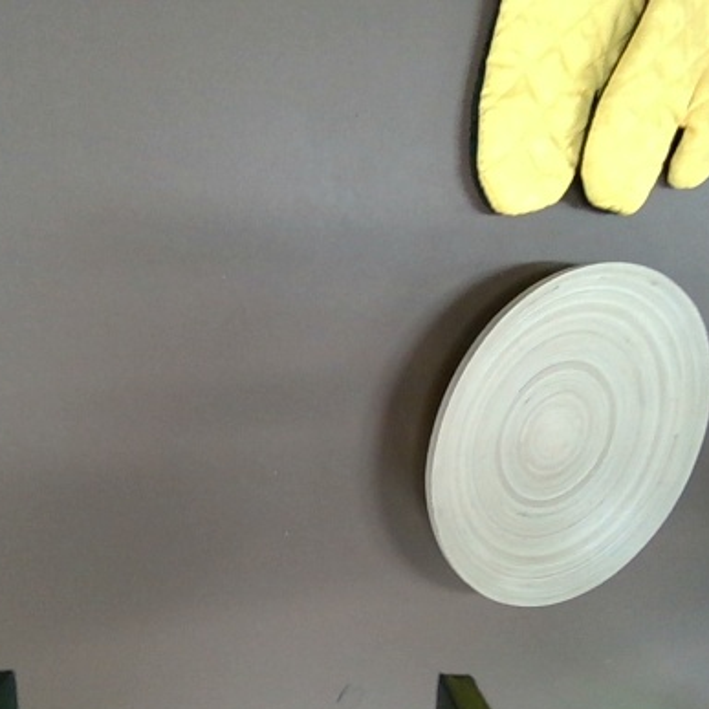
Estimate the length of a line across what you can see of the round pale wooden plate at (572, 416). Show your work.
Actual size ≈ 29.6 cm
Edge pixels: (487, 595), (650, 269)
Size in the image = √((650 - 487)² + (595 - 269)²) = 364 px
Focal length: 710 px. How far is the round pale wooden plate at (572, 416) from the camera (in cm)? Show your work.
Distance from the camera = focal length · actual size / size in the image = 710 · 29.6 / 364 = 57.7 cm
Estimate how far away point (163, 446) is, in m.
0.495
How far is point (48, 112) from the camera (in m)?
0.404
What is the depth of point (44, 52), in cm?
39.4
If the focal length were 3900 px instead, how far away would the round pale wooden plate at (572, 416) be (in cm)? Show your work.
Distance from the camera = focal length · actual size / size in the image = 3900 · 29.6 / 364 = 317.1 cm
